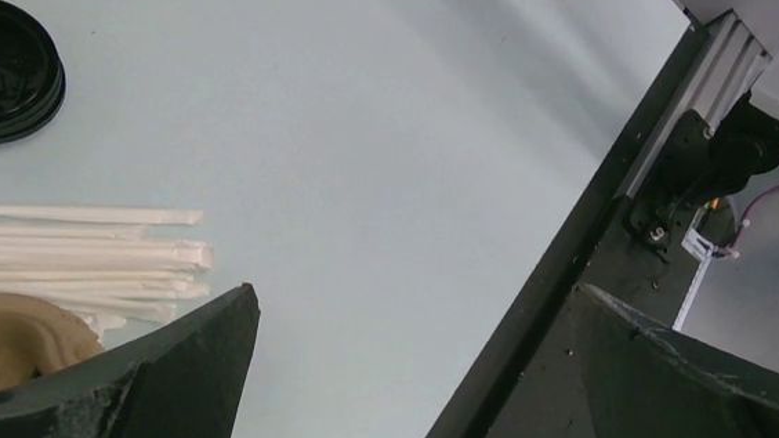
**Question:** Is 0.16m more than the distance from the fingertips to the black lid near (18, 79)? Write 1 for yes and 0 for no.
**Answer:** 0

